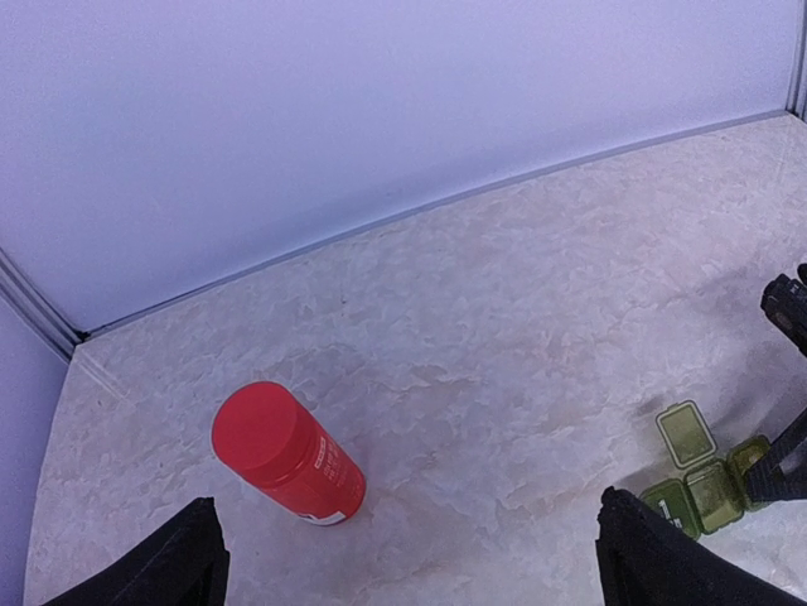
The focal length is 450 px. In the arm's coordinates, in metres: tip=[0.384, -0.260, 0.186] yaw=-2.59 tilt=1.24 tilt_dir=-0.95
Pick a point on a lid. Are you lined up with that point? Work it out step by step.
Lid: at (682, 426)
Spot straight below the gripper: (474, 599)
Gap right in the image ≈ 0.144 m
Gap up in the image ≈ 0.080 m
Image right, in the arm's axes = (cos(yaw), sin(yaw)) = (cos(-2.59), sin(-2.59)) = (-0.852, -0.524)
Image up, in the arm's axes = (-sin(yaw), cos(yaw)) = (0.524, -0.852)
Move = gap right * image right + gap up * image up = 0.144 * (-0.852, -0.524) + 0.080 * (0.524, -0.852) = (-0.081, -0.144) m
Target = tip + move = (0.384, -0.260) + (-0.081, -0.144) = (0.303, -0.404) m
Distance to move = sqrt((-0.081)^2 + (-0.144)^2) = 0.165 m
Lined up (within 0.02 m)? 0.165 >= 0.02, so no
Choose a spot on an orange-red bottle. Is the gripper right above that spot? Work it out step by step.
Orange-red bottle: at (270, 441)
Spot straight below the gripper: (474, 599)
Gap right in the image ≈ -0.084 m
Gap up in the image ≈ 0.066 m
Image right, in the arm's axes = (cos(yaw), sin(yaw)) = (cos(-2.59), sin(-2.59)) = (-0.852, -0.524)
Image up, in the arm's axes = (-sin(yaw), cos(yaw)) = (0.524, -0.852)
Move = gap right * image right + gap up * image up = -0.084 * (-0.852, -0.524) + 0.066 * (0.524, -0.852) = (0.106, -0.012) m
Target = tip + move = (0.384, -0.260) + (0.106, -0.012) = (0.490, -0.272) m
Distance to move = sqrt(0.106^2 + (-0.012)^2) = 0.107 m
Lined up (within 0.02 m)? 0.107 >= 0.02, so no
